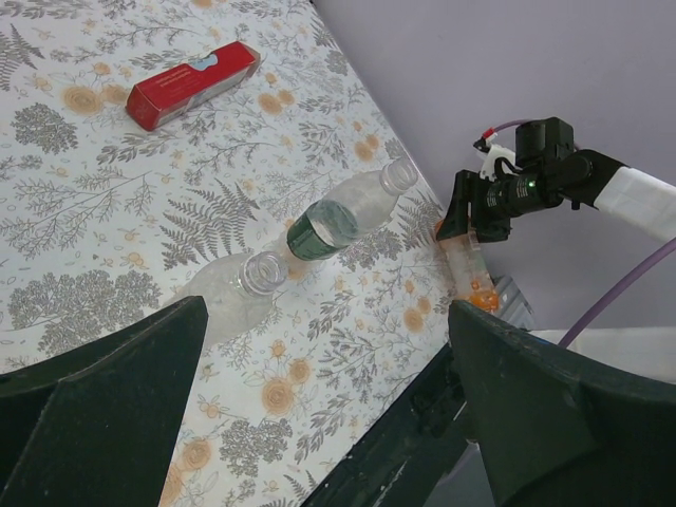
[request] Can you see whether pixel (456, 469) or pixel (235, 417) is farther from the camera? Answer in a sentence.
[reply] Pixel (456, 469) is farther.
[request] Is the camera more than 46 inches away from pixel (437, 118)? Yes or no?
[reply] No.
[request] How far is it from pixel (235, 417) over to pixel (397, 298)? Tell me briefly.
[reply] Roughly 12.1 inches in a straight line.
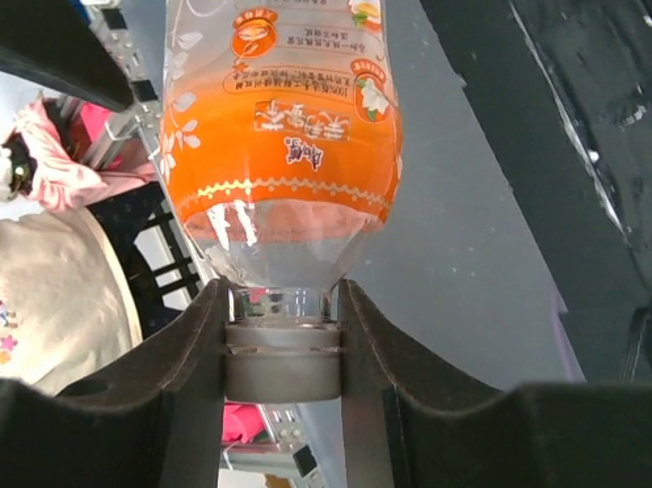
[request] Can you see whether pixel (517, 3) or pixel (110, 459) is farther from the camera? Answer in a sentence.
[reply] Pixel (517, 3) is farther.
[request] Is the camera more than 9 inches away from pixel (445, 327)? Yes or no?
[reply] Yes.
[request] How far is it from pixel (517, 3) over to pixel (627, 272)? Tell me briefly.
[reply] Roughly 7.4 inches in a straight line.
